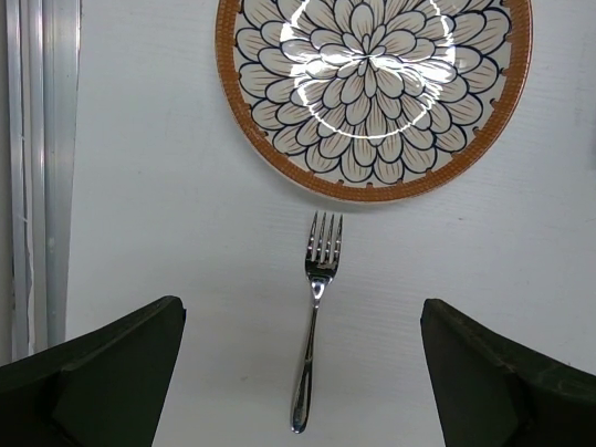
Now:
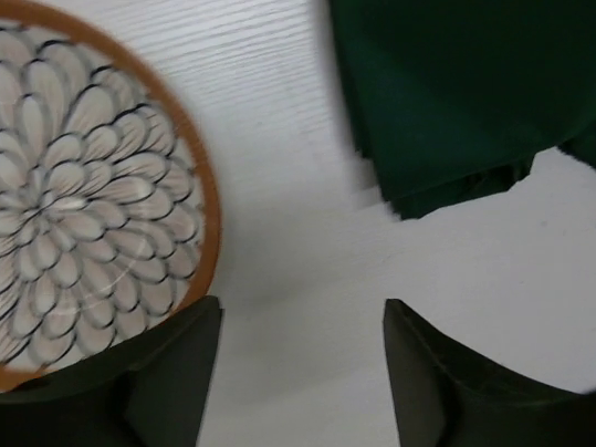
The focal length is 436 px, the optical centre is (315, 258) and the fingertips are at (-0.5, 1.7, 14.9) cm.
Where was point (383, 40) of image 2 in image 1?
out of view
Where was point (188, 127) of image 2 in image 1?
[524, 34]
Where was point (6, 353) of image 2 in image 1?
[289, 149]
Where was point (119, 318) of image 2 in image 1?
[379, 164]
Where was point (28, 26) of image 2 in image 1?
out of view
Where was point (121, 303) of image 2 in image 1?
[384, 154]
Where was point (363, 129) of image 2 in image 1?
out of view
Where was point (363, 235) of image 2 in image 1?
[584, 191]
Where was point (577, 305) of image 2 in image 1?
out of view
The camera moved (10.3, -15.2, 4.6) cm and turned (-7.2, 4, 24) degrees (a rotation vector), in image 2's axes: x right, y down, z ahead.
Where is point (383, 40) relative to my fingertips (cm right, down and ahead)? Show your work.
Same point in image 1: out of view, so can't triangulate
Depth ≈ 22.1 cm
Right of the camera ≈ 3.5 cm
Down from the camera ≈ -11.2 cm
From the fingertips = (right, down, depth) - fingertips = (3.5, -11.2, 22.1) - (-0.5, 1.7, 14.9) = (4.0, -12.9, 7.2) cm
Is that point where the fingertips would close? no
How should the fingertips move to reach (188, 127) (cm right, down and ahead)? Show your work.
Same point in image 1: (524, 34)
Lens distortion: small
With the camera's turn undone = (524, 34) rotated by (7.2, -4, -24) degrees = (379, -99)
Parallax in y = -99 - 127 = -226 px
Pixels from centre = -99 - 258 = -357 px
Depth = (focal length * move down - pixels from centre * move ahead) / parallax = (436 * (-15.2) - (-357) * 4.6) / (-226) = (-6627.2 - (-1642.2)) / (-226) = -4985 / (-226) = 22.1 cm
Right of the camera = (x - centre x) * depth / focal length = (188 - 315) * 22.1 / 436 = -6.4 cm
Down from the camera = (y - centre y) * depth / focal length = (127 - 258) * 22.1 / 436 = -6.6 cm
From the fingertips = (right, down, depth) - fingertips = (-6.4, -6.6, 22.1) - (-0.5, 1.7, 14.9) = (-5.9, -8.3, 7.2) cm
Is that point where the fingertips would close? no
